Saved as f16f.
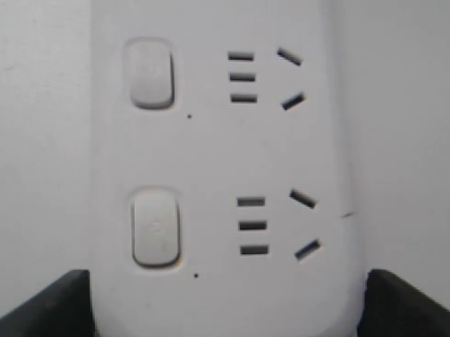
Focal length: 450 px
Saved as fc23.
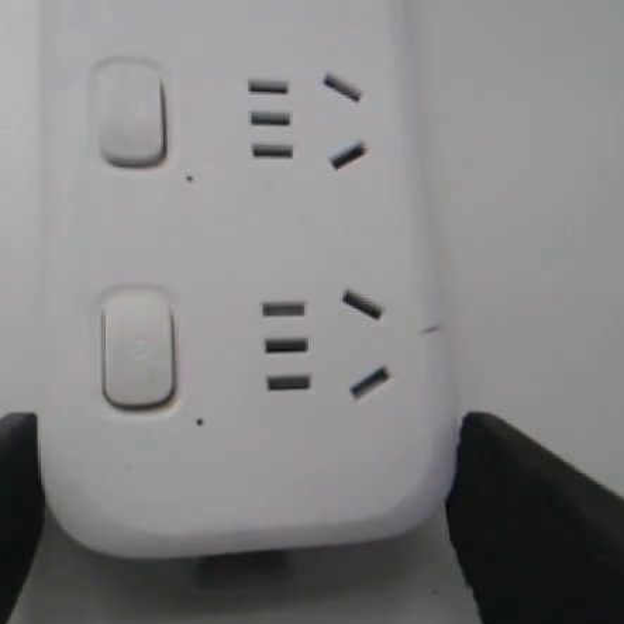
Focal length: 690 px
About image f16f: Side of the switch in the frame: left.
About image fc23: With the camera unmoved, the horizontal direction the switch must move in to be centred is right.
